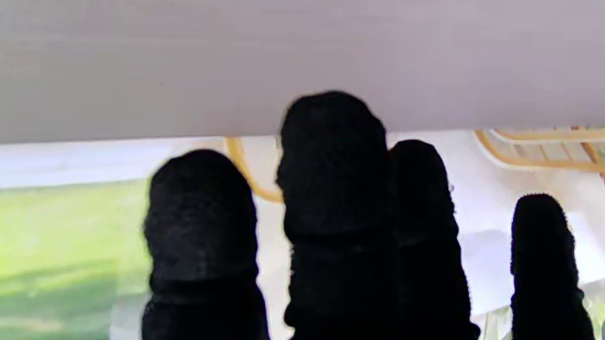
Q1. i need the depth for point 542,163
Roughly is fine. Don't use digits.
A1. Five hundred sixty-six millimetres.

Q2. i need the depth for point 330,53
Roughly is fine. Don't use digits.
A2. Three hundred nineteen millimetres.

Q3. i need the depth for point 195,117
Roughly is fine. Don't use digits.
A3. Four hundred fourteen millimetres.

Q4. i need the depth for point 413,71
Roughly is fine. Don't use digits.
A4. Three hundred fifty-four millimetres.

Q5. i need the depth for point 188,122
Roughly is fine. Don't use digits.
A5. Four hundred twenty-six millimetres.

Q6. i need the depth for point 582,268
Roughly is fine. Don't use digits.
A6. Five hundred thirty-three millimetres.

